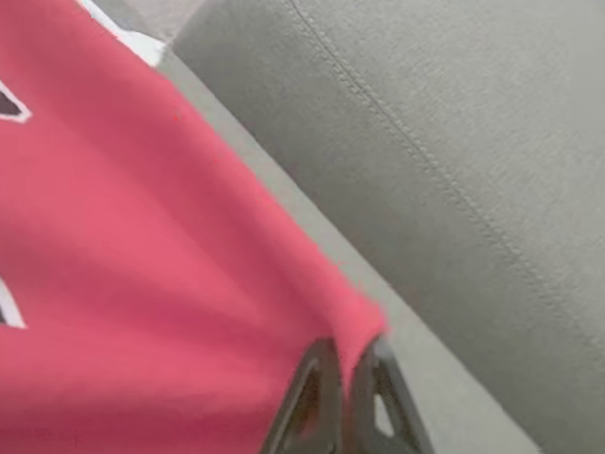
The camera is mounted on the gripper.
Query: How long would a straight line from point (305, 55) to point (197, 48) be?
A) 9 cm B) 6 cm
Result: A
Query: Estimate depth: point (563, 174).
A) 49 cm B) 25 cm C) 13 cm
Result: A
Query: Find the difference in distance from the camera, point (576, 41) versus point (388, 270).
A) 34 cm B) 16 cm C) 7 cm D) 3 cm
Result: B
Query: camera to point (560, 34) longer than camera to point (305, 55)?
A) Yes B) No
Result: A
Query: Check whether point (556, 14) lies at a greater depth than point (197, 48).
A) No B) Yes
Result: B
